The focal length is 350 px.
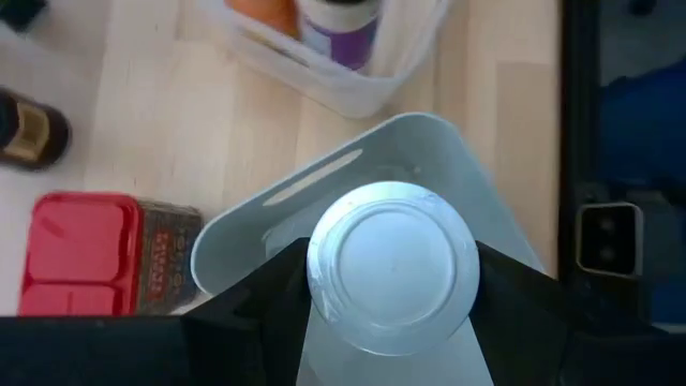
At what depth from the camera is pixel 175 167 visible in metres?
0.237

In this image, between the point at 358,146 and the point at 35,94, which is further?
the point at 35,94

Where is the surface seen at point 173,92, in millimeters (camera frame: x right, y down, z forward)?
(-122, -73, 243)

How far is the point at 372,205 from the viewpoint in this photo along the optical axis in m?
0.090

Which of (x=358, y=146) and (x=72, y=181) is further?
(x=72, y=181)

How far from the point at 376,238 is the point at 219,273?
0.109m

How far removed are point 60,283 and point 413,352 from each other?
0.153 metres

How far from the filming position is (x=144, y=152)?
23.7 cm

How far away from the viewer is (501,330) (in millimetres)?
79

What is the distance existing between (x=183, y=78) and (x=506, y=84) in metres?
0.235

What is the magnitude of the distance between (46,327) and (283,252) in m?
0.060

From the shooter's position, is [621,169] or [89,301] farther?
[621,169]

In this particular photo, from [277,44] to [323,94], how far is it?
6.3cm

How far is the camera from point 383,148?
0.198 m

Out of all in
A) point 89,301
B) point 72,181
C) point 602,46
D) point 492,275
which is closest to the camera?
point 492,275

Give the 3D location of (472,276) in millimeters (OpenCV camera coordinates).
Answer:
(32, 20, 87)

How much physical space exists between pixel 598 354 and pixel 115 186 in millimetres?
268

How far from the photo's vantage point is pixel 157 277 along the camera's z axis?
176 mm

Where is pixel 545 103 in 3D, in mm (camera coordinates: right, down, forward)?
(148, -70, 257)

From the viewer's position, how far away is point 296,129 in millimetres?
245

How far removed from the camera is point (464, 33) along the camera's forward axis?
0.260 meters

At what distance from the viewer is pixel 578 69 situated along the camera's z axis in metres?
0.256

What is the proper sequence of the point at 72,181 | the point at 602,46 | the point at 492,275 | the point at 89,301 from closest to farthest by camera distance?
1. the point at 492,275
2. the point at 89,301
3. the point at 72,181
4. the point at 602,46
